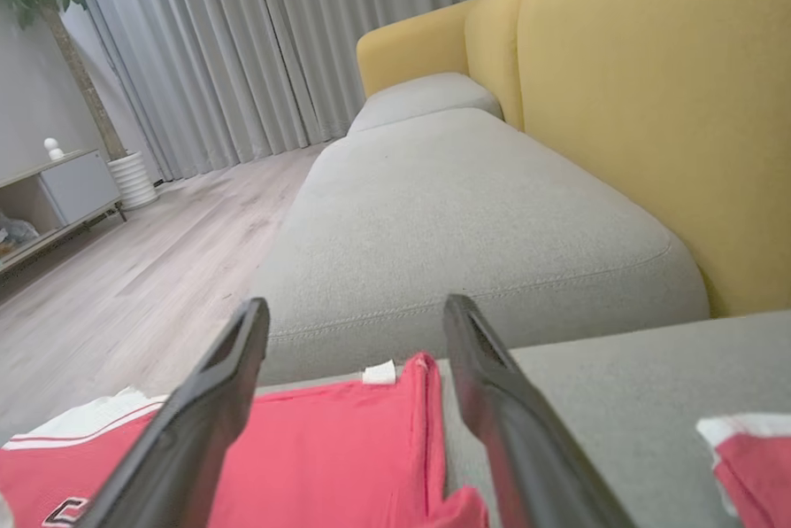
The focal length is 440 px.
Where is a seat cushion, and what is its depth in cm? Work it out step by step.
Position in the image: (441, 207)
Opposite edges: (264, 261), (636, 206)
Size in the image = √((636 - 264)² + (261 - 206)²) = 376 px
Physical size ≈ 50.2 cm
Depth = focal length × physical size / size in the image = 440 × 50.2 / 376 = 58.7 cm
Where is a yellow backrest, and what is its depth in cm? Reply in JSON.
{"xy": [717, 33], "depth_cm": 40.1}
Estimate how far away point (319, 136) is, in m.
3.556
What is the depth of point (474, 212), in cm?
58.3
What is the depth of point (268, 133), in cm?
359.6
